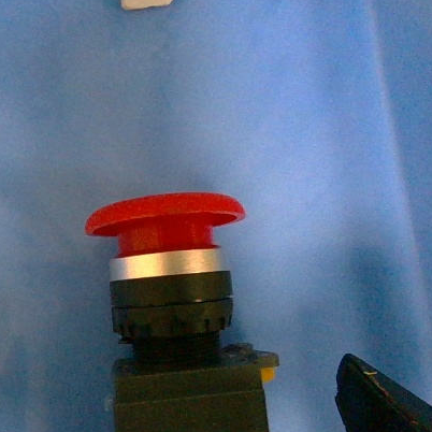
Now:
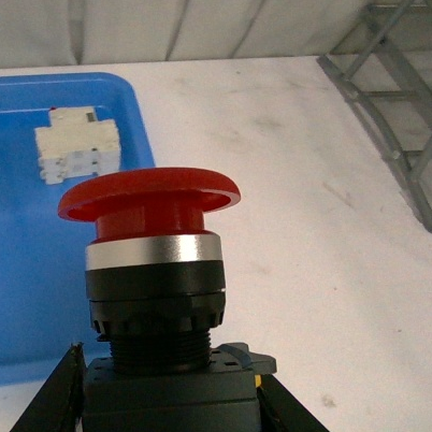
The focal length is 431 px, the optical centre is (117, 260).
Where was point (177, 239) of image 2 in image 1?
moved
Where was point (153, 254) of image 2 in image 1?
moved
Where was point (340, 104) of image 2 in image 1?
out of view
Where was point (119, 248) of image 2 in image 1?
moved
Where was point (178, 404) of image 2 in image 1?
moved
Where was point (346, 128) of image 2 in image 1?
out of view
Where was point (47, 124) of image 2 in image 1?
out of view
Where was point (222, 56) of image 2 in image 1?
out of view
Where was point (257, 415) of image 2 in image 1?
on the gripper
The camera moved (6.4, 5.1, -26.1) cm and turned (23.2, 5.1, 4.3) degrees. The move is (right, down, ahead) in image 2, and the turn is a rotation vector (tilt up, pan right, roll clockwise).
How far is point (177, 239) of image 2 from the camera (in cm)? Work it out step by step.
Match in image 1: it moved, so can't triangulate
Depth ~ 8.1 cm
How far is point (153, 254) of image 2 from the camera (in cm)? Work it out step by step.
Match in image 1: it moved, so can't triangulate
Depth ~ 8.0 cm
